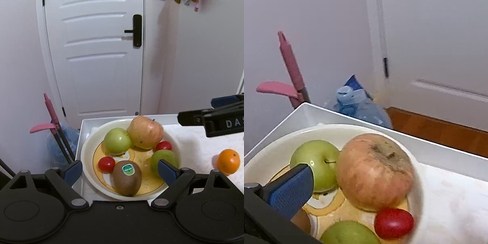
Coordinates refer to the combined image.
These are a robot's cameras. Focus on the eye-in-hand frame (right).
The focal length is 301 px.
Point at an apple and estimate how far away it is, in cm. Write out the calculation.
Position in the image: (375, 171)
Edges: (345, 144), (401, 201)
Span in pixels = sqrt((401 - 345)^2 + (201 - 144)^2) = 80 px
Actual span ≈ 7.1 cm
Distance from the camera = focal length * actual span / span in pixels = 301 * 7.1 / 80 = 26.7 cm
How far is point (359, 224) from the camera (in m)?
0.224
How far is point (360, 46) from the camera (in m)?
1.323
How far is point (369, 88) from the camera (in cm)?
148.4
